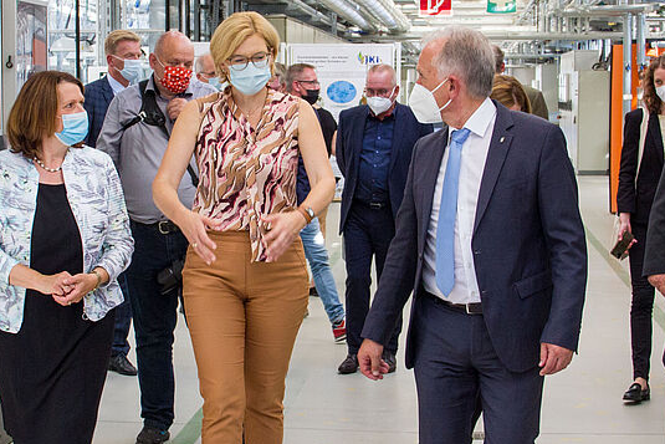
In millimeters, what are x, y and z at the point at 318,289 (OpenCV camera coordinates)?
(-75, 371, 7147)

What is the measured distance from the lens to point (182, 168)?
146 inches

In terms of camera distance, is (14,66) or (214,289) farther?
(14,66)

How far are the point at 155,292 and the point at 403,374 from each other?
1936mm

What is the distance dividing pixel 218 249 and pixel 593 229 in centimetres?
1015

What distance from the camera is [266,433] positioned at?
382cm

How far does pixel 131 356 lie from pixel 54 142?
3545mm

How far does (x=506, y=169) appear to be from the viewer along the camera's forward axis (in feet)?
10.3

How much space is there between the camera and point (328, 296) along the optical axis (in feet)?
23.7

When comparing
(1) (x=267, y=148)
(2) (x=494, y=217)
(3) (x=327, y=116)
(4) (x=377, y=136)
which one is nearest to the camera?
(2) (x=494, y=217)

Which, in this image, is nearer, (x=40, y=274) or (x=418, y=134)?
(x=40, y=274)

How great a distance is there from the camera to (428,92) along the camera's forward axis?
3233mm

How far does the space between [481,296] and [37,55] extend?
2.98 metres

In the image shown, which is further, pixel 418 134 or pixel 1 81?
pixel 418 134

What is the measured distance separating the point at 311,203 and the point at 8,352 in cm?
94

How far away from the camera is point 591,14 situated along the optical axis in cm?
1896

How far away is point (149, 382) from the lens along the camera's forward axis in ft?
16.8

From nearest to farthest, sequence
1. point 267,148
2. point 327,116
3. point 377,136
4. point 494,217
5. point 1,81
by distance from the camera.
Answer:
point 494,217 → point 267,148 → point 1,81 → point 377,136 → point 327,116

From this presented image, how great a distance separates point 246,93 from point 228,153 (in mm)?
180

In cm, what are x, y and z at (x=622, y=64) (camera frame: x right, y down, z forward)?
(351, -191, 1583)

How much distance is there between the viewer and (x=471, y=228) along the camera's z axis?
316 centimetres

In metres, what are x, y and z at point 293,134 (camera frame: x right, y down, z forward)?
(-0.11, -0.25, 3.72)

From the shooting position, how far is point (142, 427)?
541 centimetres
